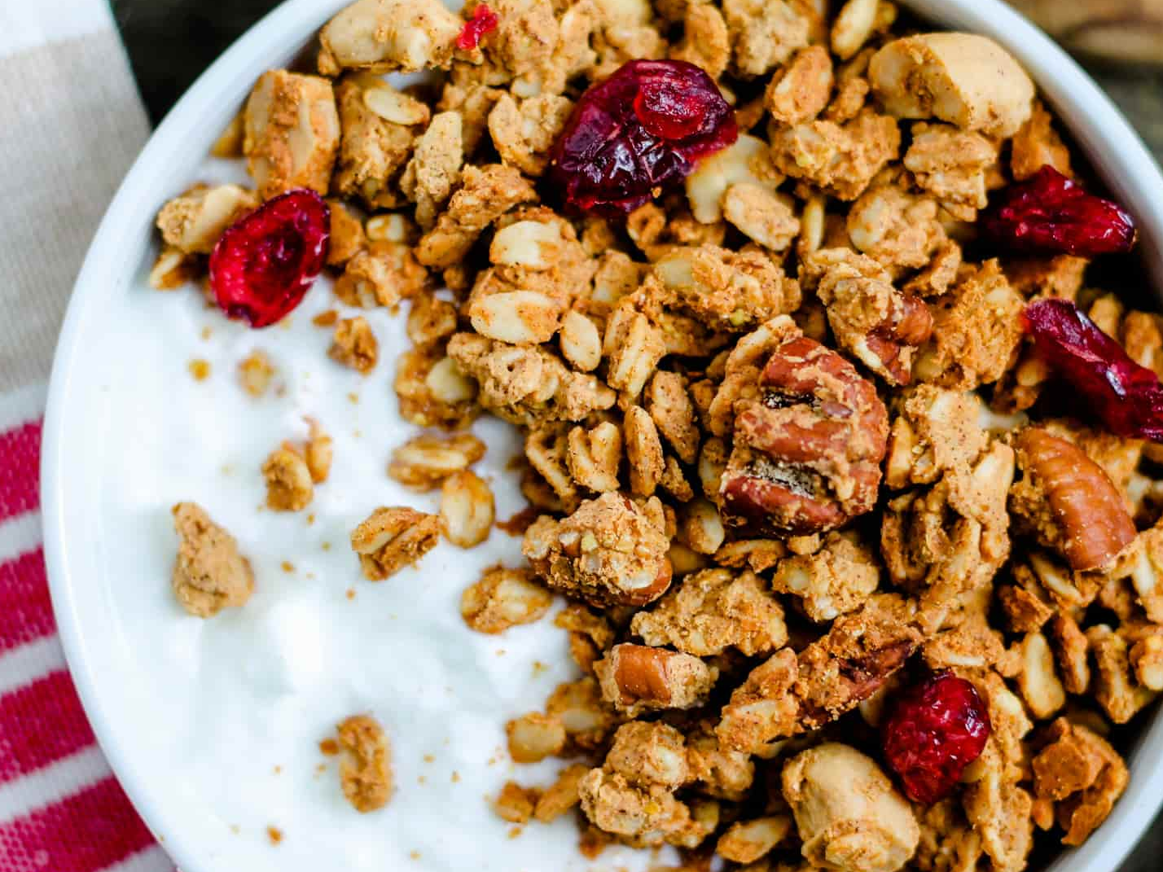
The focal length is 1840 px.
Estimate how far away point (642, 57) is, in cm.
20.3
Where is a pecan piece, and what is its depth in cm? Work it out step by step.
Location: (806, 444)
Edge pixels: (775, 531), (836, 355)
Apparent size = sqrt((836 - 775)^2 + (531 - 355)^2) = 186 px
Physical size ≈ 1.9 cm
Depth = focal length * physical size / apparent size = 1840 * 1.9 / 186 = 18.8 cm
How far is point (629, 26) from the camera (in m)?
0.20
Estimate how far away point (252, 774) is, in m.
0.20
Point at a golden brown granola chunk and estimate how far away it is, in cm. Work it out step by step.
Location: (602, 553)
Edge pixels: (523, 542), (669, 562)
Apparent size = sqrt((669 - 523)^2 + (562 - 542)^2) = 147 px
Physical size ≈ 1.6 cm
Depth = focal length * physical size / apparent size = 1840 * 1.6 / 147 = 20.0 cm
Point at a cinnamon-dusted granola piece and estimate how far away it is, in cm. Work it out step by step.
Location: (821, 676)
Edge pixels: (721, 740), (913, 615)
Apparent size = sqrt((913 - 721)^2 + (740 - 615)^2) = 229 px
Physical size ≈ 2.4 cm
Depth = focal length * physical size / apparent size = 1840 * 2.4 / 229 = 19.3 cm
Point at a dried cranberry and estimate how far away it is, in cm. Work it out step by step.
Location: (638, 135)
Edge pixels: (554, 186), (715, 85)
Apparent size = sqrt((715 - 554)^2 + (186 - 85)^2) = 190 px
Physical size ≈ 2.0 cm
Depth = focal length * physical size / apparent size = 1840 * 2.0 / 190 = 19.4 cm
